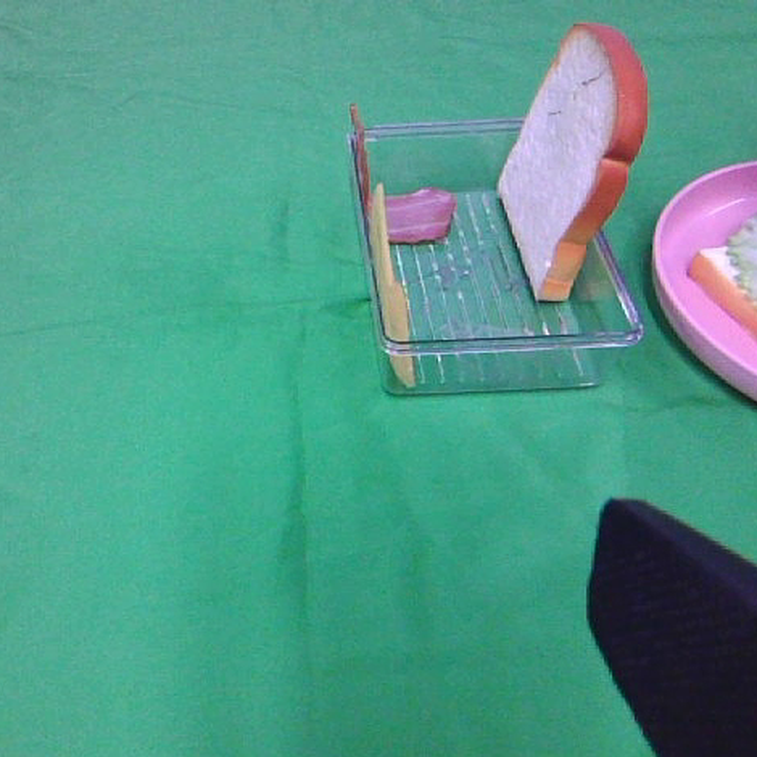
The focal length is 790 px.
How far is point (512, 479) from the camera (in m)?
0.404
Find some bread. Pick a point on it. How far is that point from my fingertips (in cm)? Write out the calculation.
Where the fingertips would meet: pixel (273, 560), depth: about 12.1 cm
Bread: pixel (564, 169), depth: about 44.6 cm
Forward = object depth - fingertip depth = 44.6 - 12.1 = 32.5 cm
Right of the fingertips: about 16.2 cm
Down from the fingertips: about -13.3 cm
Distance = sqrt(forward^2 + right^2 + down^2) = sqrt(32.5^2 + 16.2^2 + (-13.3)^2) = 38.7 cm
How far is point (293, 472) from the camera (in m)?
0.410
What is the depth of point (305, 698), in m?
0.340
